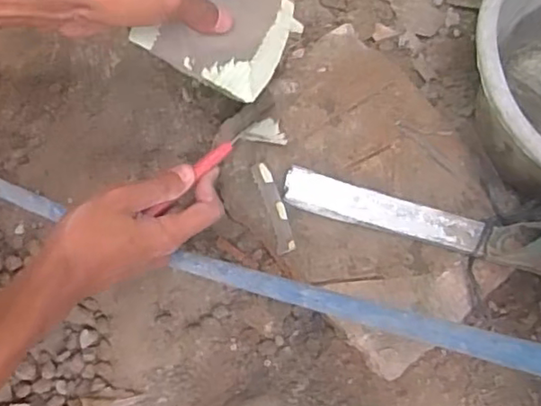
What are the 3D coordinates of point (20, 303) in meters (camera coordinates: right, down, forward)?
(-0.164, 0.066, 0.397)

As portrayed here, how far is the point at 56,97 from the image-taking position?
62.3cm

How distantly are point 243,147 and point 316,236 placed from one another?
0.102 metres

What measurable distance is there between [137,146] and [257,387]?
264mm

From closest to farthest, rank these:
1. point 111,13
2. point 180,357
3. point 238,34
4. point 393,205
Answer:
point 111,13 < point 238,34 < point 393,205 < point 180,357

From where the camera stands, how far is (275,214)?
527 millimetres

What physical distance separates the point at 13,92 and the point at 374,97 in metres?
0.366

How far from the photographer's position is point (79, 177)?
1.997 ft

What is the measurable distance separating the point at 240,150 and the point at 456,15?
0.290 m

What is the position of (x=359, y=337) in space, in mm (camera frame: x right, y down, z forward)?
(76, 116, 524)

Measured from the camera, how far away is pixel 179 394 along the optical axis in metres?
0.594

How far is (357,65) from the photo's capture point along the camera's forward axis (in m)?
0.564

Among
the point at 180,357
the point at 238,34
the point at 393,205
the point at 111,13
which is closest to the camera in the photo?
the point at 111,13

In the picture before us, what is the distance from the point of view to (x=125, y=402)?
578 mm

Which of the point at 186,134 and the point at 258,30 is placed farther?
the point at 186,134

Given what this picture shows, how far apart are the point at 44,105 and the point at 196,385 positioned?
1.061 ft

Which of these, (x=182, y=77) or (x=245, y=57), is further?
(x=182, y=77)

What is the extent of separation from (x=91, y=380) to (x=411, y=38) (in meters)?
0.471

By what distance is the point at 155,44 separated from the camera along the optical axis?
0.435m

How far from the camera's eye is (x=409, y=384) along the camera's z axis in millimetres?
581

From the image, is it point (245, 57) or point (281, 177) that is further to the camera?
point (281, 177)

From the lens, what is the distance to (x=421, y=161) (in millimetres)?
558

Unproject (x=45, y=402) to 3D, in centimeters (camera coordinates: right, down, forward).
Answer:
(-21.5, 19.1, 58.1)
